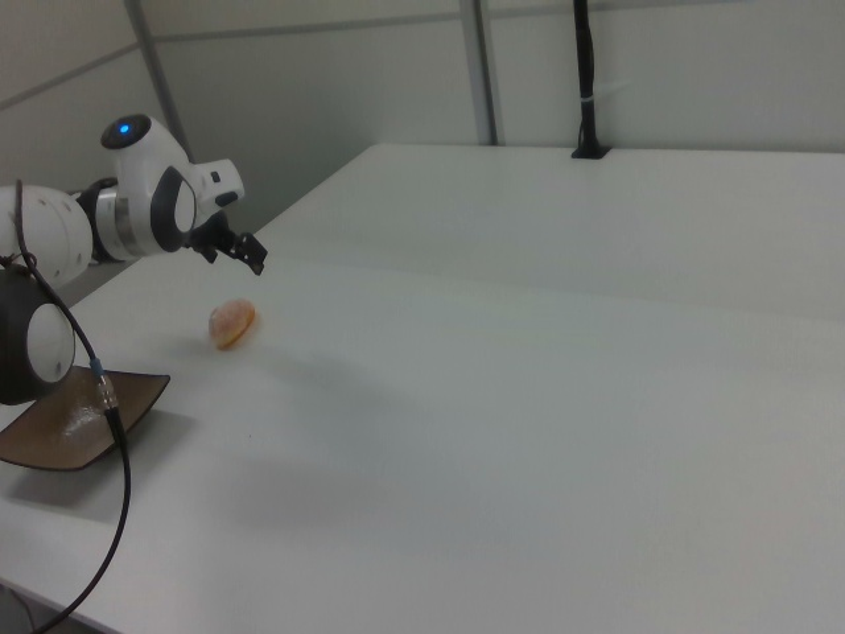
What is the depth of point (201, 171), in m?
1.168
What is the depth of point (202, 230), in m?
1.189
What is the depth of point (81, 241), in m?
0.820
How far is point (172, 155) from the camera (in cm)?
106.7
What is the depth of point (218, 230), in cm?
121.1
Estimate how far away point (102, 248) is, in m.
1.041
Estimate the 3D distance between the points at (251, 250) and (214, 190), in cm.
12.6
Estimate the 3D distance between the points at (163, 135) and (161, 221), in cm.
12.0
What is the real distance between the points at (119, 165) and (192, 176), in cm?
11.7
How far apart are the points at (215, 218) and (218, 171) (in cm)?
7.2
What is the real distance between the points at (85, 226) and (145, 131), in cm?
24.6
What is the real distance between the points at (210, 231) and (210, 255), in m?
0.149
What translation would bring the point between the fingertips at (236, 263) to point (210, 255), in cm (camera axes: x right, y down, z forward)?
-4.4, -1.3, 0.1
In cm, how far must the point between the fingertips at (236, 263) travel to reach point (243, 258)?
7.4
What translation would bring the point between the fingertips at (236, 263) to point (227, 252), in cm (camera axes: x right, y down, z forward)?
0.5, -1.1, -8.3
